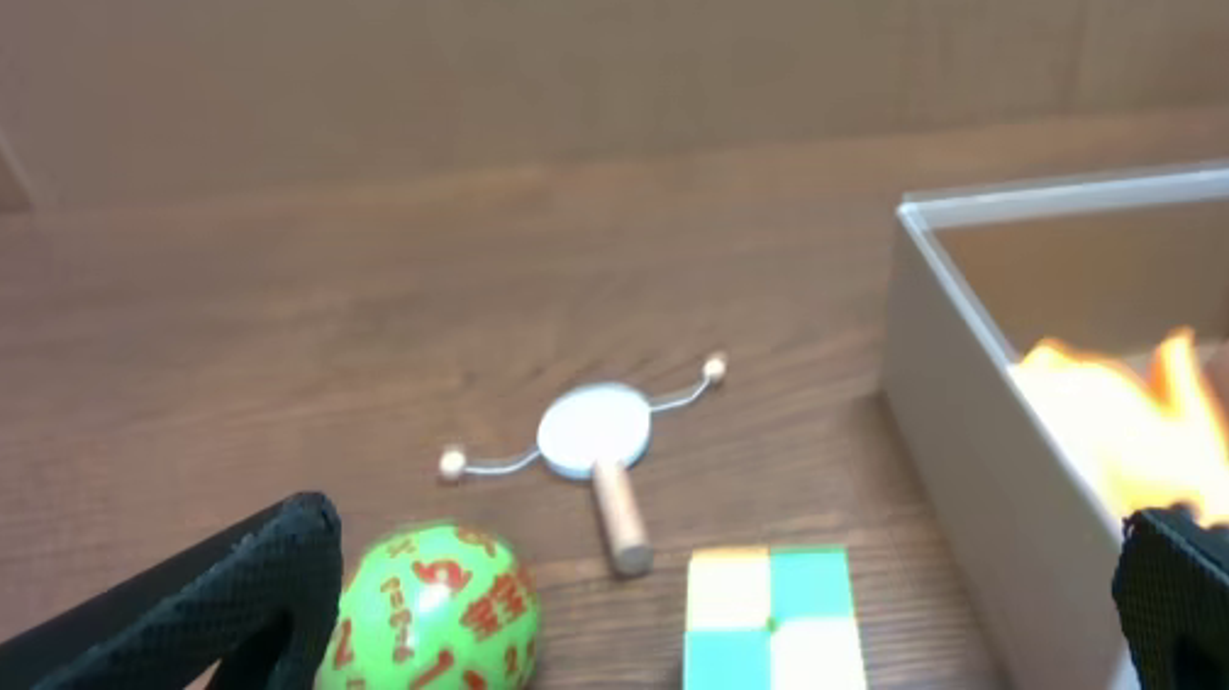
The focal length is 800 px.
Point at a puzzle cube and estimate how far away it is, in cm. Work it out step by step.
Position in the image: (771, 640)
Opposite edges: (688, 619), (854, 619)
Size in pixels = 854 - 688 = 166 px
Physical size ≈ 4.9 cm
Distance from the camera = focal length * physical size / size in pixels = 800 * 4.9 / 166 = 23.6 cm
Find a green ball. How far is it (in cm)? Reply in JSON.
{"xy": [442, 613], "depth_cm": 22.3}
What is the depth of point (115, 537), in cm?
32.4
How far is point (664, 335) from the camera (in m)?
0.430
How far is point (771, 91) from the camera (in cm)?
61.4
